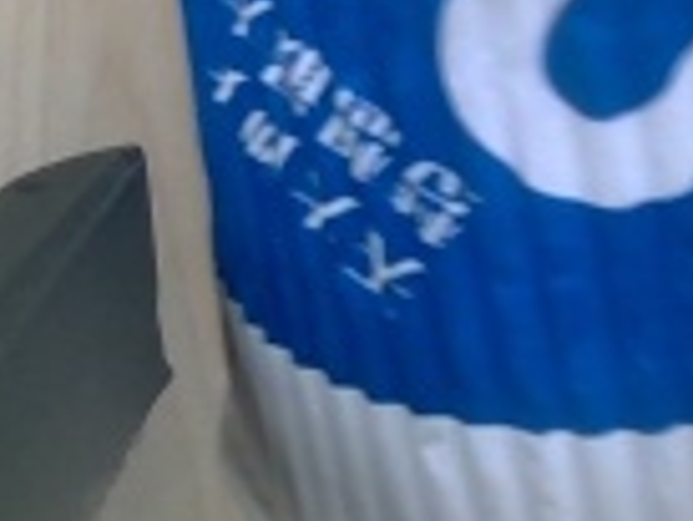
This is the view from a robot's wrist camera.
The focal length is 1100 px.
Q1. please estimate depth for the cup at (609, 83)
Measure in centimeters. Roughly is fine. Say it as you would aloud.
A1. Six centimetres.

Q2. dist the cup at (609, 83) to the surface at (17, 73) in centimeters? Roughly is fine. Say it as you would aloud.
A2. Sixteen centimetres.

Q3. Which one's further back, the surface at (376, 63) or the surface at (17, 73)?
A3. The surface at (17, 73).

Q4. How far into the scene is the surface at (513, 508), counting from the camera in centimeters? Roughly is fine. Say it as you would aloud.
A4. Seven centimetres.

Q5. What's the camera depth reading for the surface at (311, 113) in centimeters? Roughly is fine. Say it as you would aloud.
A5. Six centimetres.

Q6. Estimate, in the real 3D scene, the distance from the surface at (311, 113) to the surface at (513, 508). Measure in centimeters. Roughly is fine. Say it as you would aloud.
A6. Three centimetres.

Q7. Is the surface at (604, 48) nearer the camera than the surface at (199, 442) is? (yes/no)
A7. Yes.

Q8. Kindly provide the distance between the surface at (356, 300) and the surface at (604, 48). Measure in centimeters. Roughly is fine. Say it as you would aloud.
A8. Two centimetres.

